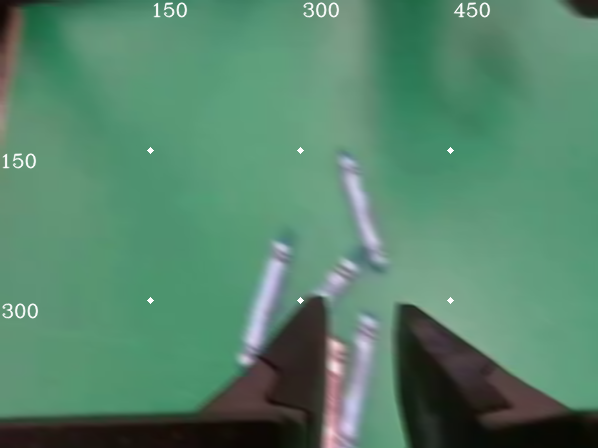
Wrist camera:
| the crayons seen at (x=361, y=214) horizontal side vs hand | Right |
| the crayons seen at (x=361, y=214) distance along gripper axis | 8 inches |
